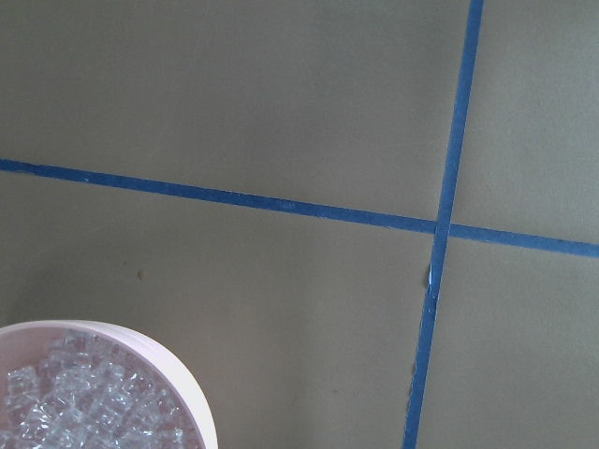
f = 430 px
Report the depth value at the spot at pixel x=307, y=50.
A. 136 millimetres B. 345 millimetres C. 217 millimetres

B

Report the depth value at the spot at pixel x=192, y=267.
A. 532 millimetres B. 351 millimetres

B

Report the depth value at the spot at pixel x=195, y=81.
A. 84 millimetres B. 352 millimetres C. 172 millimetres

B

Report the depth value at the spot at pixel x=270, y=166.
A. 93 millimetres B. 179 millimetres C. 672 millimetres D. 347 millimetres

D

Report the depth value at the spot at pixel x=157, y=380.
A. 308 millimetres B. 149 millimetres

A

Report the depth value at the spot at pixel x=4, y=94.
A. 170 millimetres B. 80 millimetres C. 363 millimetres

C

